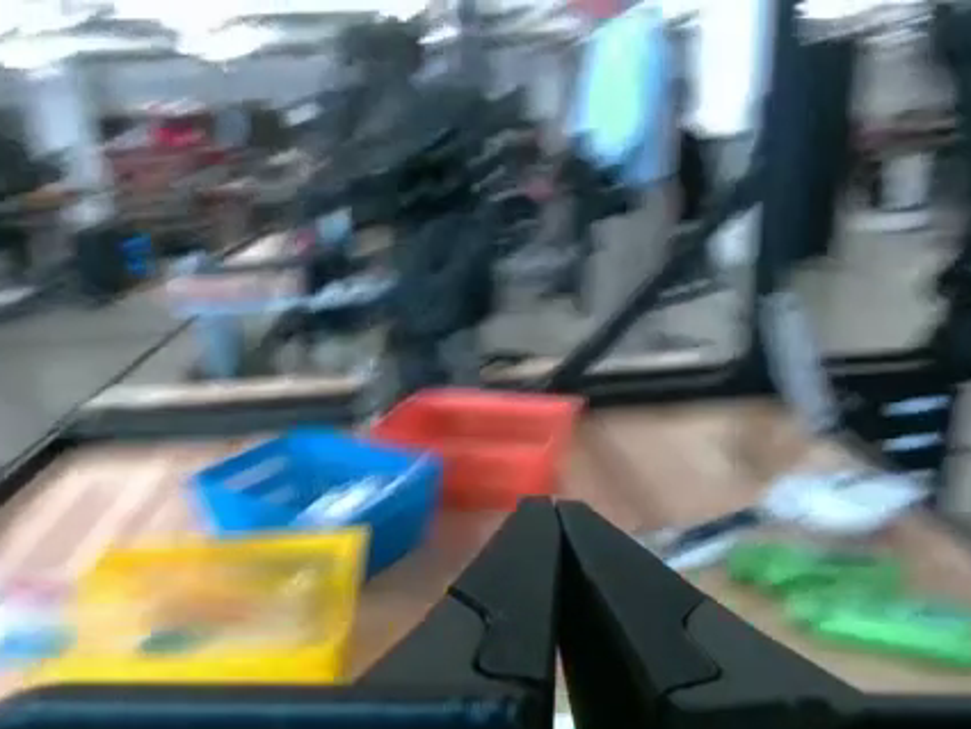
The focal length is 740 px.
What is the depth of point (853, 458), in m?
0.634
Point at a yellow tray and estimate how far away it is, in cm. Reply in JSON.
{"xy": [151, 581], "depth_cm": 43.3}
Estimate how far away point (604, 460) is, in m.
0.656
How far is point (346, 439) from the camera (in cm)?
57.9
